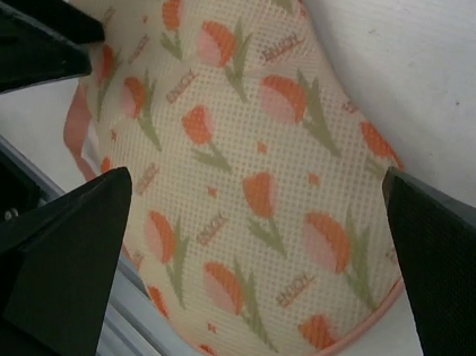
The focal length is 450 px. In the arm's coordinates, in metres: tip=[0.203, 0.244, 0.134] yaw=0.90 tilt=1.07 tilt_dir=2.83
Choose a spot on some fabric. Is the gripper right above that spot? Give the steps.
Fabric: at (260, 249)
Spot straight below the gripper: (345, 164)
Error right in the picture ≈ -0.042 m
Error up in the picture ≈ -0.044 m
Picture right, in the arm's axes = (cos(yaw), sin(yaw)) = (cos(0.90), sin(0.90)) = (0.622, 0.783)
Picture up, in the arm's axes = (-sin(yaw), cos(yaw)) = (-0.783, 0.622)
Move = error right · picture right + error up · picture up = -0.042 · (0.622, 0.783) + (-0.044) · (-0.783, 0.622) = (0.008, -0.060) m
Goal = tip + move = (0.203, 0.244) + (0.008, -0.060) = (0.211, 0.184) m
Length of the move = √(0.008² + (-0.060)²) = 0.061 m
Lined up (within 0.02 m)? 0.061 ≥ 0.02, so no
